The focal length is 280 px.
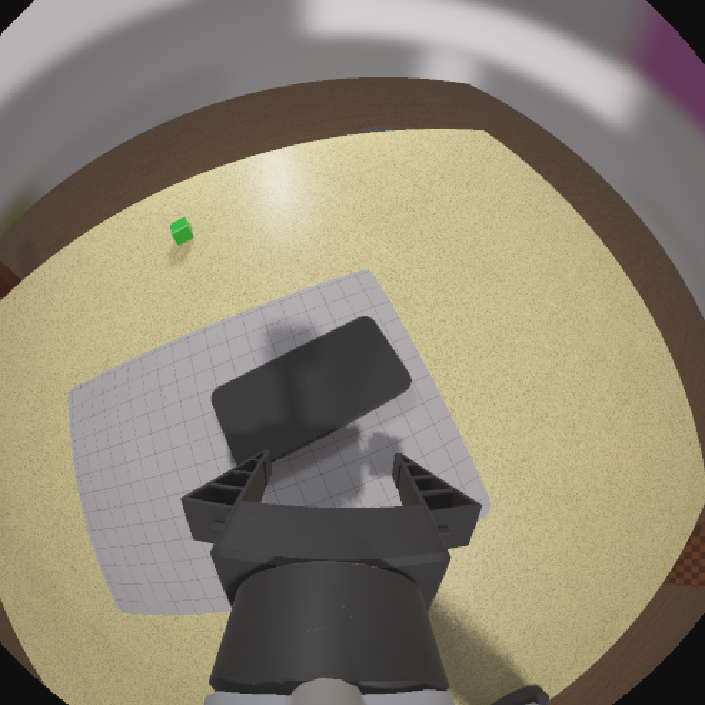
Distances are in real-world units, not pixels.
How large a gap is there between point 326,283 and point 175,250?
20.1 cm

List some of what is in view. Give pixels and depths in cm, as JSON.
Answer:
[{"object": "block", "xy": [180, 230], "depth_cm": 27.1}, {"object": "phone", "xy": [309, 391], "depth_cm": 22.1}]

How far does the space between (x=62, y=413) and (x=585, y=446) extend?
576 mm

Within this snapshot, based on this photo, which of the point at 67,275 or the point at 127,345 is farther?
the point at 67,275

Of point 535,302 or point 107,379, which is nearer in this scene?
point 107,379

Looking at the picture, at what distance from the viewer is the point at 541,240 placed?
1.036 ft

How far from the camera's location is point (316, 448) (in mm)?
212

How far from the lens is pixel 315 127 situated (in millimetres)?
2029

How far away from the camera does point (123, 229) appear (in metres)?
0.303

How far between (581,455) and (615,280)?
29.8 centimetres

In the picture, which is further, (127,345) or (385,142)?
(385,142)

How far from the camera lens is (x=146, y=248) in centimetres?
28.7

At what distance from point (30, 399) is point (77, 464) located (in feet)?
0.498

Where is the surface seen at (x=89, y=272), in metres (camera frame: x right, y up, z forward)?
(-0.381, 0.111, 0.273)

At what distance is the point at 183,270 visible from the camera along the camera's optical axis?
27.2cm

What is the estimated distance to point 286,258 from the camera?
281 mm

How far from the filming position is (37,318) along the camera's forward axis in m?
0.242

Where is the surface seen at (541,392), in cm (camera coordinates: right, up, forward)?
(18.5, -4.1, 23.5)
